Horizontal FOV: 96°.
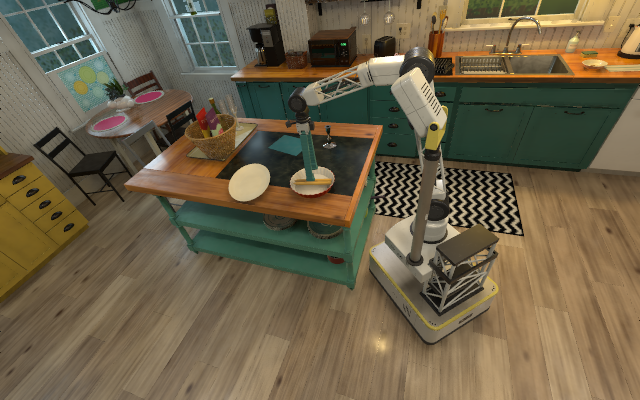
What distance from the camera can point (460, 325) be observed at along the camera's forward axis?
1.736m

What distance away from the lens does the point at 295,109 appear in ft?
4.305

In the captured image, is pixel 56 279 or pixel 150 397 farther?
pixel 56 279

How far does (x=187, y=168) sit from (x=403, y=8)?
8.011 feet

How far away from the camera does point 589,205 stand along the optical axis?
241.4 centimetres

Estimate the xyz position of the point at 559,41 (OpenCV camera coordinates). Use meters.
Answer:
(2.094, -1.386, 2.536)

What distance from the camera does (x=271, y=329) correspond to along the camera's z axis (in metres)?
1.962

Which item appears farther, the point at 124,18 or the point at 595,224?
the point at 124,18

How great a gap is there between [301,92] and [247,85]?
6.868ft

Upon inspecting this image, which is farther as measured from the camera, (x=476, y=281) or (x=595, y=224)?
(x=595, y=224)

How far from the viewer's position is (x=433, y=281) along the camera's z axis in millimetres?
1589

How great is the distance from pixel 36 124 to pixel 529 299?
14.664 feet

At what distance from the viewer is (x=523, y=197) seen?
8.419 ft

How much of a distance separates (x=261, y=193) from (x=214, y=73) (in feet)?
9.496

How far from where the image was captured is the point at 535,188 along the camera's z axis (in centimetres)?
262.9

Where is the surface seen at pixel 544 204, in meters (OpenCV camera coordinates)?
(1.919, 0.038, 2.479)

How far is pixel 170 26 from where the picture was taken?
3568 mm

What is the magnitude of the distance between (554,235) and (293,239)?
2013mm

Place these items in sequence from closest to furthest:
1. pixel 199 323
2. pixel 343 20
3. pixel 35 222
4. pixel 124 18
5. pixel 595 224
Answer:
pixel 199 323, pixel 595 224, pixel 35 222, pixel 343 20, pixel 124 18

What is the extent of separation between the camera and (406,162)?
3.135 metres

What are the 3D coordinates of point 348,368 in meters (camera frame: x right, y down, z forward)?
(0.170, 1.006, 1.733)

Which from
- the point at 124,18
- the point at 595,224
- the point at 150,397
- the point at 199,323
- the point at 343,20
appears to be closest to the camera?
the point at 150,397

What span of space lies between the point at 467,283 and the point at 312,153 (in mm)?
1110
